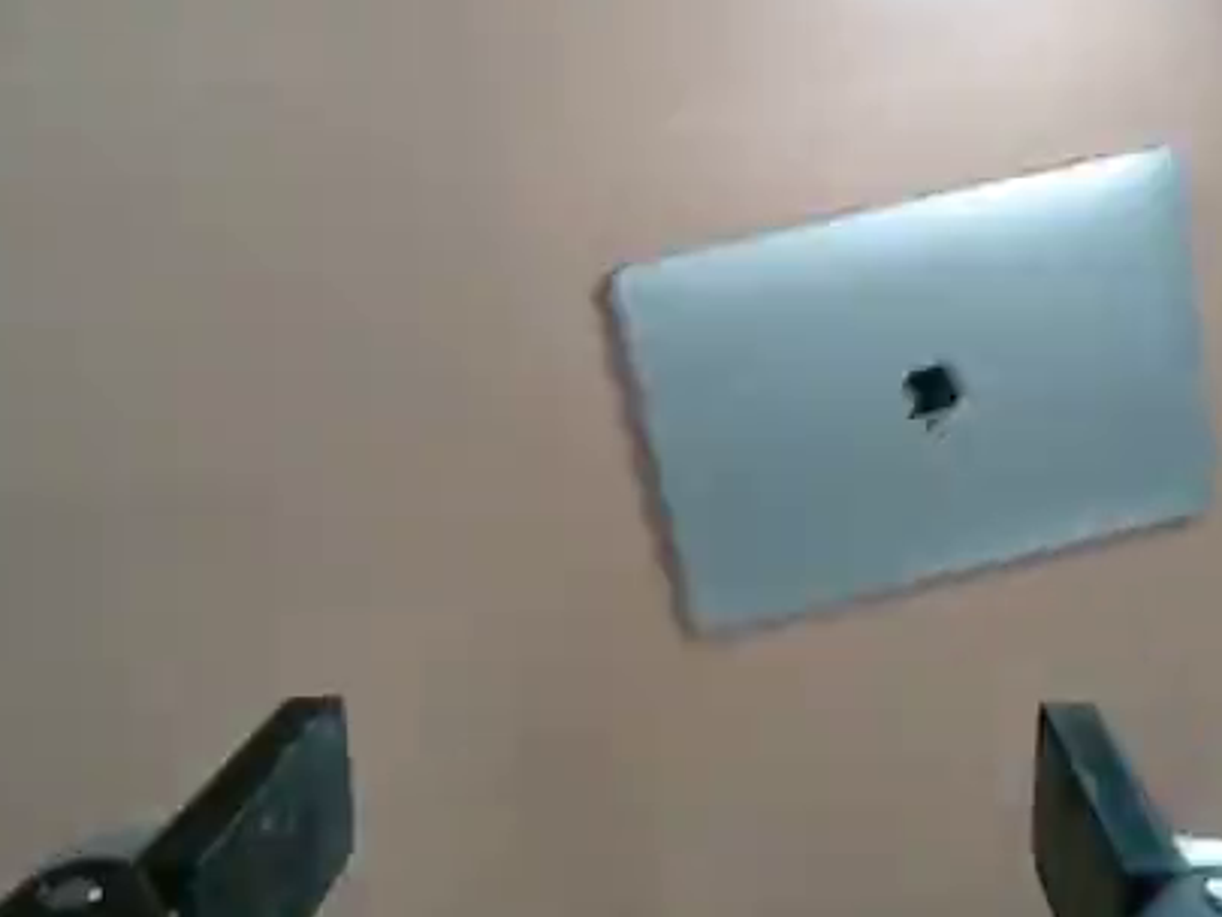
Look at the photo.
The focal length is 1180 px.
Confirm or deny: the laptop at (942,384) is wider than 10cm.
Yes.
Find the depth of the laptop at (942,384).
62.0cm.
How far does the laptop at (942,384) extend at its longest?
30.1cm.
